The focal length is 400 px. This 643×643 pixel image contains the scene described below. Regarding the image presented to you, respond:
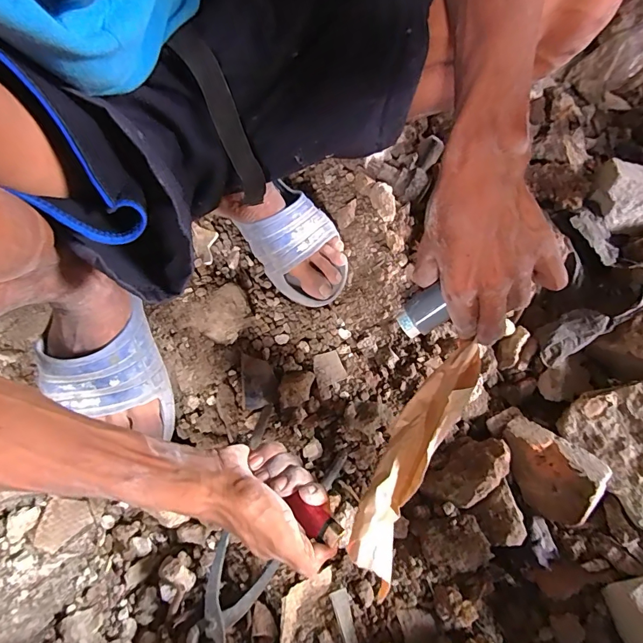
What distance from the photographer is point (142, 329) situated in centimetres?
43.0

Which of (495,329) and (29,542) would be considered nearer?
(495,329)

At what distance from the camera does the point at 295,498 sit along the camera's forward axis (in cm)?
34.9

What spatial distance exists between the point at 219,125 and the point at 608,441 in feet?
1.654

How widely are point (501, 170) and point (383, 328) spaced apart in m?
0.276

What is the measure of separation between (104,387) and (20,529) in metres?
0.162

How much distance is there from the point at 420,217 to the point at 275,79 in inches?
10.95

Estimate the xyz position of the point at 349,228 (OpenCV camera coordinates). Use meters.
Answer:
(0.038, -0.128, 0.554)

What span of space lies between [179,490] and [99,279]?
208mm

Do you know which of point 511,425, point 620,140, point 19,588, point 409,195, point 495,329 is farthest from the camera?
point 620,140

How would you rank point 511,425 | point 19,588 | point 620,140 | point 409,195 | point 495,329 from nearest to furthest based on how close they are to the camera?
point 495,329 < point 19,588 < point 511,425 < point 409,195 < point 620,140

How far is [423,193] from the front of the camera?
0.536 metres

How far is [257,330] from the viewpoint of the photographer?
1.667 ft

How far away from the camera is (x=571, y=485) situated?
0.424 metres

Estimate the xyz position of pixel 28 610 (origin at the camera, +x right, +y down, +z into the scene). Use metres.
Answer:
(-0.275, 0.271, 0.379)

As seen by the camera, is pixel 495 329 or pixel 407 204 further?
pixel 407 204

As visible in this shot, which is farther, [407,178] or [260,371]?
[407,178]

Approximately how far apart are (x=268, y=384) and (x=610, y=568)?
425mm

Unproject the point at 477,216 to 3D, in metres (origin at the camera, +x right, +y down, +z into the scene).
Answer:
(0.108, -0.073, 0.278)

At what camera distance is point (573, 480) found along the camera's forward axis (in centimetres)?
42.1

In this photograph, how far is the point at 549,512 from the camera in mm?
460

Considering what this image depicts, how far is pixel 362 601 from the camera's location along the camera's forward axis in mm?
408

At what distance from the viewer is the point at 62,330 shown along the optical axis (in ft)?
1.277
